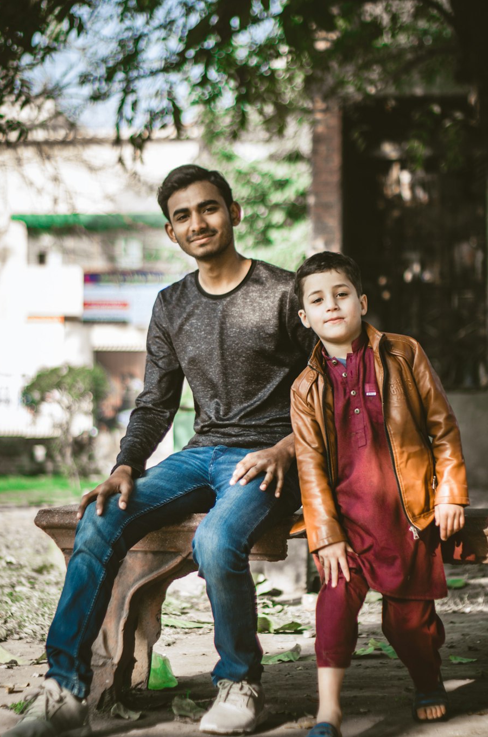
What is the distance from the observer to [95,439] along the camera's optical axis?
1412 cm

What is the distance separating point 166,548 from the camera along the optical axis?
302cm

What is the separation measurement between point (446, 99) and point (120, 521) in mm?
7815

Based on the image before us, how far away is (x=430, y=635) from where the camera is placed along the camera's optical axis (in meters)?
2.69

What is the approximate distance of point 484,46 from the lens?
5104 mm

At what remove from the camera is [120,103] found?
19.5 feet

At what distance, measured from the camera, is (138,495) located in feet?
9.60

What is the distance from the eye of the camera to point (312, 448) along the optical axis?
277cm

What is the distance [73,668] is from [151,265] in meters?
21.3

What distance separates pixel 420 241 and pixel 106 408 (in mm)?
9796

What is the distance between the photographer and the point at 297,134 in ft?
35.7

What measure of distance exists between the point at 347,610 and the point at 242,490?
53 centimetres

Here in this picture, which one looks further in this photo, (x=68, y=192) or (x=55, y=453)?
(x=55, y=453)

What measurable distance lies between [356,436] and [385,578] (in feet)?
1.57

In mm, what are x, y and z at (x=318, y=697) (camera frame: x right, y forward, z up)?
(264, 2866, -1159)

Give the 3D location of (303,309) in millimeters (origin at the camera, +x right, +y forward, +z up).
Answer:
(223, 3062, 220)

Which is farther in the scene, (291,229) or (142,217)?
(142,217)

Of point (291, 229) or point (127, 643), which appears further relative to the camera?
point (291, 229)

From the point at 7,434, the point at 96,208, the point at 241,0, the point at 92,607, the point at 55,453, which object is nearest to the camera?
the point at 92,607

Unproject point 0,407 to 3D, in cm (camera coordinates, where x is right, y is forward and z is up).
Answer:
(-574, 1934, -92)

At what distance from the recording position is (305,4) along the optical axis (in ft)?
16.3

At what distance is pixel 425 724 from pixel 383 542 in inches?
26.3

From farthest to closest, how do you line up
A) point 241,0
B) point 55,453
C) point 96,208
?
point 55,453, point 96,208, point 241,0
